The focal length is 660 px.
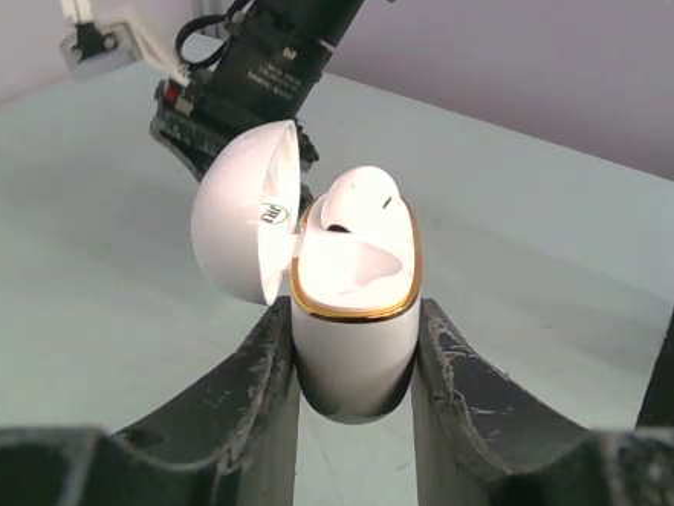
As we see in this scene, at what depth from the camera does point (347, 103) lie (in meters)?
0.76

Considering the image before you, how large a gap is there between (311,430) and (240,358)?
32.0cm

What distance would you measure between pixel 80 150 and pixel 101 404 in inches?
12.75

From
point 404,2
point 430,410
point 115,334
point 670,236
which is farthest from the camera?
point 404,2

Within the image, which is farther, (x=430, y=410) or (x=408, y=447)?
(x=408, y=447)

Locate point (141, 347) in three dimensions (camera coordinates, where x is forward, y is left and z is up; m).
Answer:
(0.463, 0.134, -0.065)

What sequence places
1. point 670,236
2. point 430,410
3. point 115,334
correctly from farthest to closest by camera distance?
point 670,236, point 115,334, point 430,410

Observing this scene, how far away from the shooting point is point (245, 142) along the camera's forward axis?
123 mm

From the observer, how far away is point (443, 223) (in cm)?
58.8

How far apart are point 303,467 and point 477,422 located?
333 mm

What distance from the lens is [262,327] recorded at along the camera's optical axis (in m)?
0.12

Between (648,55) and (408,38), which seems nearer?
(648,55)

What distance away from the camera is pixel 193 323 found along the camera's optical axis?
483mm

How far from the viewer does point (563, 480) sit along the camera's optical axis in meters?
0.04

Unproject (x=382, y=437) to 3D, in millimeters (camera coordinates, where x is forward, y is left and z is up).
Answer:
(411, -29, -115)

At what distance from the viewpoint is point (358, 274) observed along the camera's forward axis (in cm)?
11.3

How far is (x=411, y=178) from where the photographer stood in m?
0.65

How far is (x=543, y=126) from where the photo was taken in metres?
0.76

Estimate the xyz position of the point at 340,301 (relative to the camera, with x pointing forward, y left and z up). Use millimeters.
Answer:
(106, -1, -8)

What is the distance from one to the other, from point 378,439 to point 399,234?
0.31 meters

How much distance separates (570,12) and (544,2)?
0.099 ft

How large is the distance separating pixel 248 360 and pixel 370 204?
40 mm
